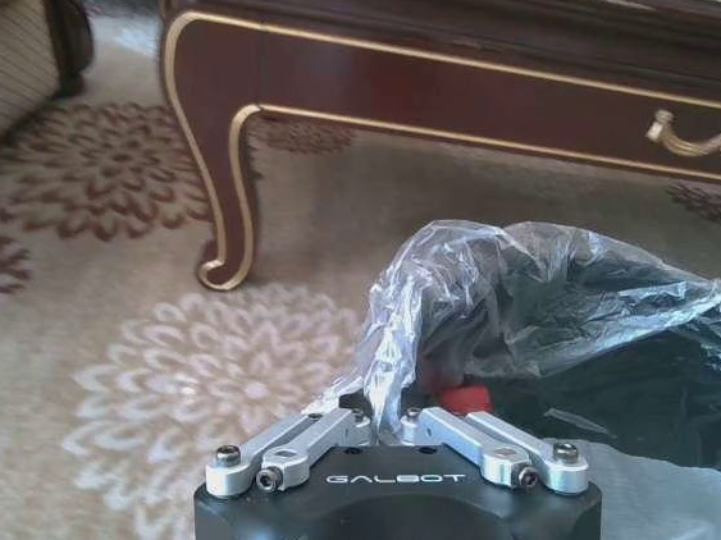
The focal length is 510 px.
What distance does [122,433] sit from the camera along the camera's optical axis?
577 millimetres

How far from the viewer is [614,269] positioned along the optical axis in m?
0.24

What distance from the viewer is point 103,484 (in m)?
0.53

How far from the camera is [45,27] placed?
1058 millimetres

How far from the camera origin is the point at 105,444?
56.3 centimetres

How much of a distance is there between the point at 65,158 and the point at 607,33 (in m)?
0.98

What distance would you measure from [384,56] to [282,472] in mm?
542

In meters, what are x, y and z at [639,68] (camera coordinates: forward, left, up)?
(0.593, -0.323, 0.234)

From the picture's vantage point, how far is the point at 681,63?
59.0 centimetres

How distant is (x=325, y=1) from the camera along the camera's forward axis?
21.30 inches

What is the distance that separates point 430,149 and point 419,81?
763 millimetres

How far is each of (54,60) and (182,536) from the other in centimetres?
107.4

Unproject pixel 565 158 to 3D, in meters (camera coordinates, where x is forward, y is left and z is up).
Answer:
(0.663, -0.267, 0.146)

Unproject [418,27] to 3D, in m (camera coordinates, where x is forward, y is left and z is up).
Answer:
(0.559, -0.063, 0.266)

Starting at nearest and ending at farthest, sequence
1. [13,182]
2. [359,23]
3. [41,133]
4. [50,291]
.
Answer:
1. [359,23]
2. [50,291]
3. [13,182]
4. [41,133]

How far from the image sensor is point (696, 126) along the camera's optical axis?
0.64 metres

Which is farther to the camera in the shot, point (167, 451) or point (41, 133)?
point (41, 133)

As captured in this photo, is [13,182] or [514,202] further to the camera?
[514,202]

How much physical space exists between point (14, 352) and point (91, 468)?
21.3cm

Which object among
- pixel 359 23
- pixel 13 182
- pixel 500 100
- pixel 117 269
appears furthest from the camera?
pixel 13 182

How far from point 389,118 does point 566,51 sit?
0.695 ft

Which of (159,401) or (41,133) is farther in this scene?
(41,133)

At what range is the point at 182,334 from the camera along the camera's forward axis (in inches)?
27.93
